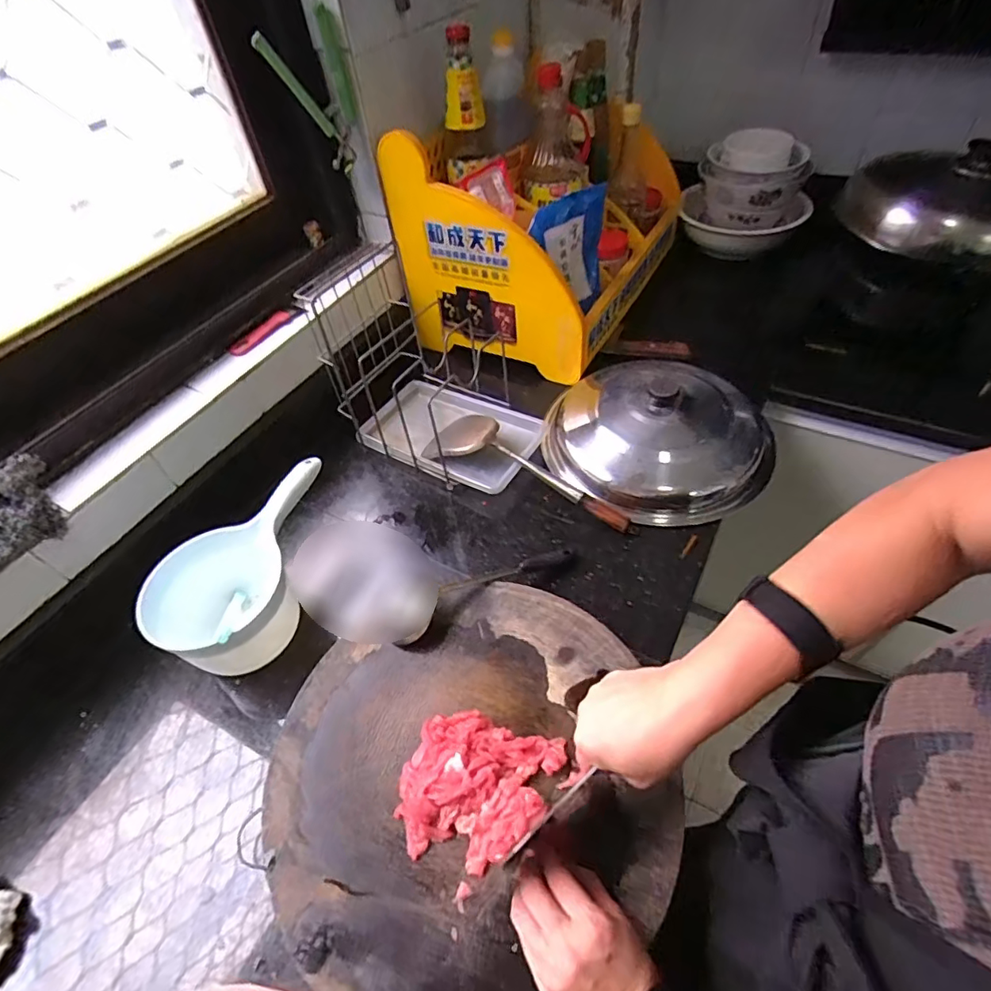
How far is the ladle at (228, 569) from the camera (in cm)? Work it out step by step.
Opposite edges: (136, 601), (319, 472)
Actual span ≈ 26.1 cm
Span in pixels = sqrt((319 - 136)^2 + (601 - 472)^2) = 224 px
Focal length ≈ 540 px
Depth = focal length * actual span / span in pixels = 540 * 26.1 / 224 = 62.9 cm
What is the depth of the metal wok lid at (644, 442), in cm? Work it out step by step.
Opposite edges: (541, 442), (774, 442)
Actual span ≈ 33.5 cm
Span in pixels = 774 - 541 = 233 px
Depth = focal length * actual span / span in pixels = 540 * 33.5 / 233 = 77.6 cm
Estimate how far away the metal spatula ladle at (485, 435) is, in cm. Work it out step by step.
Opposite edges: (425, 446), (631, 524)
Actual span ≈ 29.7 cm
Span in pixels = sqrt((631 - 425)^2 + (524 - 446)^2) = 220 px
Depth = focal length * actual span / span in pixels = 540 * 29.7 / 220 = 72.9 cm
